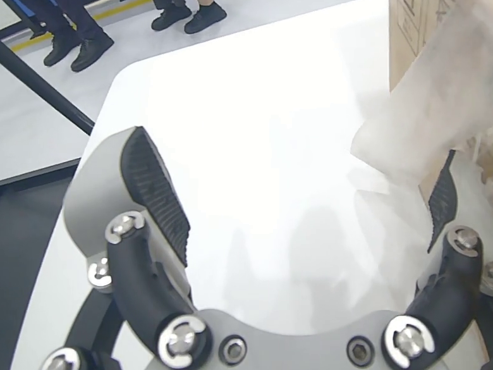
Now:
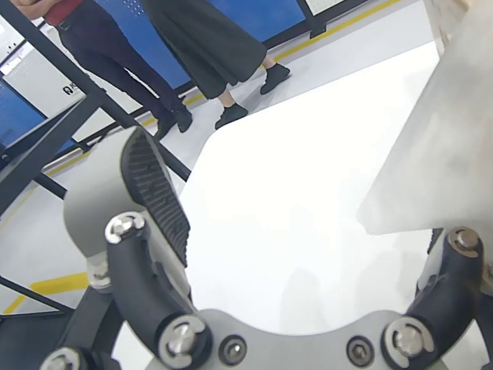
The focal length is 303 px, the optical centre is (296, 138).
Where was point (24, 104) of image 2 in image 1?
out of view
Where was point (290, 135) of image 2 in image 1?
[223, 79]
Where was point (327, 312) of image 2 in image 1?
[284, 240]
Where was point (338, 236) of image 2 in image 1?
[287, 176]
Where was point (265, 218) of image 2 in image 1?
[207, 162]
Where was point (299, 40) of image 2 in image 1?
out of view
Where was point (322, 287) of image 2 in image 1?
[276, 220]
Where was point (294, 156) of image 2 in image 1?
[231, 101]
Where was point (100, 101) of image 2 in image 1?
out of view
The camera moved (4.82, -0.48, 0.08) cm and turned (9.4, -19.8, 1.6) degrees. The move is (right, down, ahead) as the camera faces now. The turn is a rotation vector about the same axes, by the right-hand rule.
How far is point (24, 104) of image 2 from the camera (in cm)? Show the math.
Match in image 1: out of view, so can't triangulate
Estimated depth ≈ 279.9 cm
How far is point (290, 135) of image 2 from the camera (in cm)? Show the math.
Match in image 1: (223, 79)
Lens distortion: small
Corrected for the turn = (223, 79) rotated by (-9.4, 19.8, -1.6) degrees = (329, 131)
Shift in x = 329 − 290 = 39 px
Pixels from centre = 329 − 296 = 33 px
Depth = (focal length × move right − pixels from centre × move ahead) ÷ shift = (303 × 4.82 − 33 × 0.08) ÷ 39 = (1460.46 − 2.64) ÷ 39 = 1457.82 ÷ 39 = 37.4 cm
